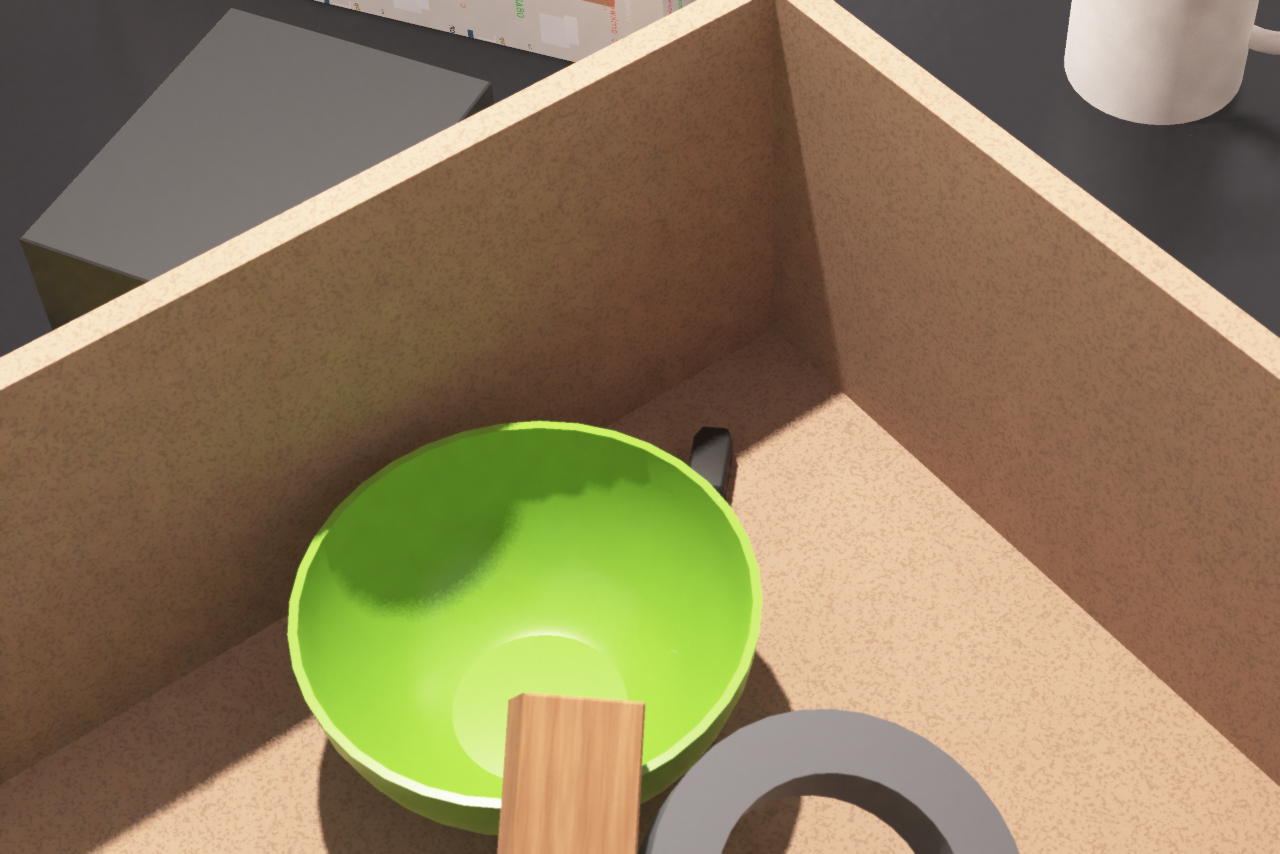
Input: What's the camera depth reading for the bowl located at 520,607?
Output: The depth is 775 millimetres.
Input: Estimate depth: the spot at pixel 576,362.
Output: Estimated at 799 millimetres.
Input: Tell me the distance between the spot at pixel 54,565 and the bowl located at 520,607.
Output: Somewhere around 165 millimetres.
Input: For this image, determine the depth of the spot at pixel 395,467.
Output: About 743 millimetres.
Input: Depth to the spot at pixel 530,76, please.
Output: The camera is 976 millimetres from the spot at pixel 530,76.
Input: Say the depth of the spot at pixel 54,565.
Output: 695 millimetres.
Input: How far do you reckon the spot at pixel 541,66 is from the spot at pixel 576,362?
Output: 228 millimetres
